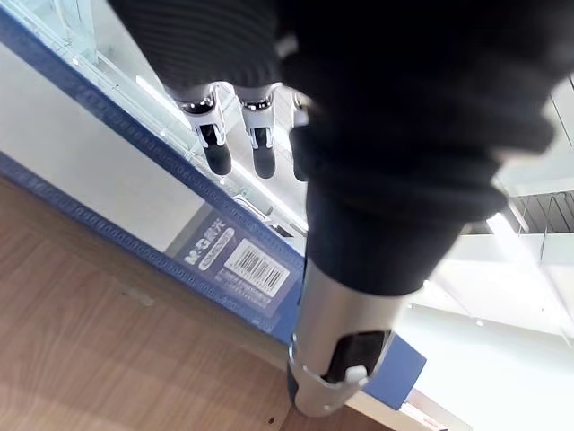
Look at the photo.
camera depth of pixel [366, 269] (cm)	7
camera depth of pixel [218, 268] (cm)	13
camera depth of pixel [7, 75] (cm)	9
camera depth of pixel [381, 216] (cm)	6
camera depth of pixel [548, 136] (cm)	6
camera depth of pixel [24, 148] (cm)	9
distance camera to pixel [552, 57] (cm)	5
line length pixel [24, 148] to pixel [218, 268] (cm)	8
